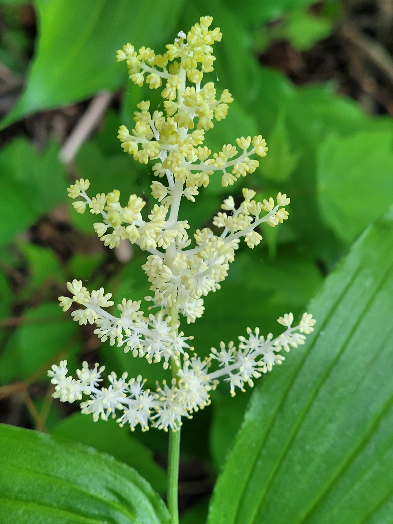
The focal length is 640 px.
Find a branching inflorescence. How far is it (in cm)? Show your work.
Position in the image: (174, 249)
Endpoints: (161, 428), (202, 19)
Size in the image = √((202 − 161)² + (428 − 19)²) = 411 px
True size ≈ 9.1 cm
Depth = focal length × true size / size in the image = 640 × 9.1 / 411 = 14.2 cm
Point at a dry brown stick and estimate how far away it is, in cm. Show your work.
Position in the image: (85, 126)
Endpoints: (62, 161), (108, 91)
Size in the image = √((108 − 62)² + (161 − 91)²) = 84 px
True size ≈ 4.1 cm
Depth = focal length × true size / size in the image = 640 × 4.1 / 84 = 31.2 cm
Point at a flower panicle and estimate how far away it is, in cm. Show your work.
Position in the image: (182, 386)
Endpoints: (60, 401), (312, 329)
Size in the image = √((312 − 60)² + (401 − 329)²) = 262 px
True size ≈ 6.1 cm
Depth = focal length × true size / size in the image = 640 × 6.1 / 262 = 14.9 cm
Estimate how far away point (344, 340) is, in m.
0.171
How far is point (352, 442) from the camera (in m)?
0.165
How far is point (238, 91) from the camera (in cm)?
24.2
